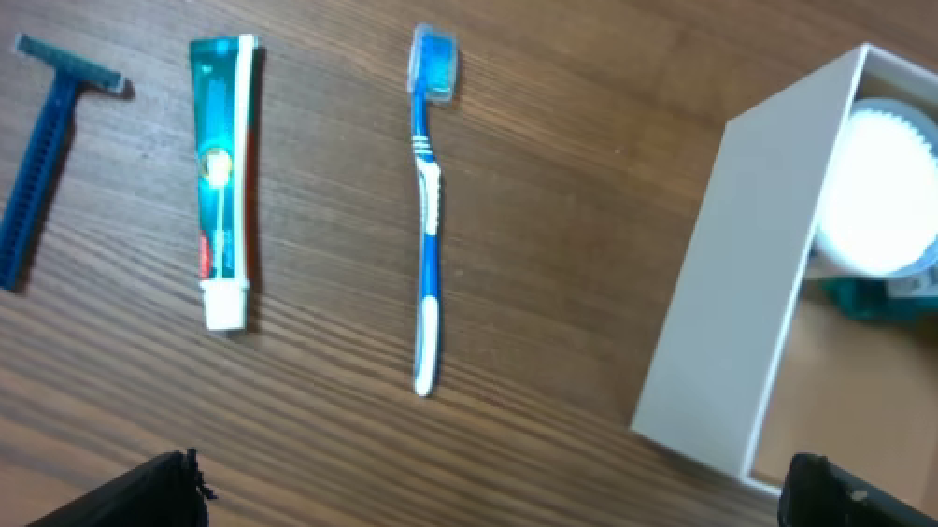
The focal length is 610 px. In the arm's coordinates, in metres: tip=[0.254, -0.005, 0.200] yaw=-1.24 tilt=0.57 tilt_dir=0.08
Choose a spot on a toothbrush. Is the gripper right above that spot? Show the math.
Toothbrush: pixel (432, 51)
Spot straight below the gripper: (422, 378)
Offset right in the image ≈ 0.001 m
Offset up in the image ≈ 0.166 m
Image right, in the arm's axes = (cos(yaw), sin(yaw)) = (cos(-1.24), sin(-1.24)) = (0.325, -0.946)
Image up, in the arm's axes = (-sin(yaw), cos(yaw)) = (0.946, 0.325)
Move = offset right · image right + offset up · image up = 0.001 · (0.325, -0.946) + 0.166 · (0.946, 0.325) = (0.157, 0.053) m
Goal = tip + move = (0.254, -0.005) + (0.157, 0.053) = (0.411, 0.048) m
Distance to move = √(0.157² + 0.053²) = 0.166 m
Lined up (within 0.02 m)? 0.166 ≥ 0.02, so no
